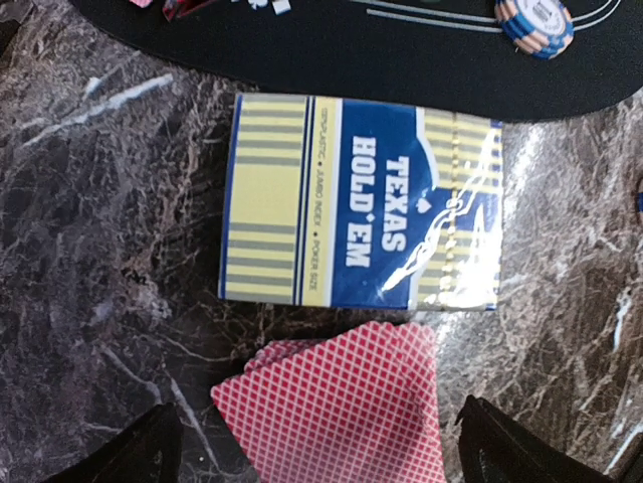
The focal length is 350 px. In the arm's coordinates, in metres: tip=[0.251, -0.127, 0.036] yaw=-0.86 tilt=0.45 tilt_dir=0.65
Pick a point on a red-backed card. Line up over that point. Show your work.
Red-backed card: at (343, 410)
Spot straight below the gripper: (319, 404)
Gap right in the image: about 0.008 m
Gap up in the image: about -0.003 m
Image right, in the arm's axes = (cos(yaw), sin(yaw)) = (cos(-0.86), sin(-0.86)) = (0.652, -0.758)
Image up, in the arm's axes = (-sin(yaw), cos(yaw)) = (0.758, 0.652)
Move = gap right * image right + gap up * image up = 0.008 * (0.652, -0.758) + (-0.003) * (0.758, 0.652) = (0.003, -0.008) m
Target = tip + move = (0.251, -0.127) + (0.003, -0.008) = (0.254, -0.135) m
Distance to move = sqrt(0.003^2 + (-0.008)^2) = 0.009 m
Lined up before the move (within 0.02 m)? 0.009 < 0.02, so yes
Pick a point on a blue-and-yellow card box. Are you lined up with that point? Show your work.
Blue-and-yellow card box: at (365, 205)
Spot straight below the gripper: (319, 404)
Gap right in the image: about 0.014 m
Gap up in the image: about 0.064 m
Image right, in the arm's axes = (cos(yaw), sin(yaw)) = (cos(-0.86), sin(-0.86)) = (0.652, -0.758)
Image up, in the arm's axes = (-sin(yaw), cos(yaw)) = (0.758, 0.652)
Move = gap right * image right + gap up * image up = 0.014 * (0.652, -0.758) + 0.064 * (0.758, 0.652) = (0.058, 0.031) m
Target = tip + move = (0.251, -0.127) + (0.058, 0.031) = (0.309, -0.096) m
Distance to move = sqrt(0.058^2 + 0.031^2) = 0.066 m
Lined up (within 0.02 m)? 0.066 >= 0.02, so no
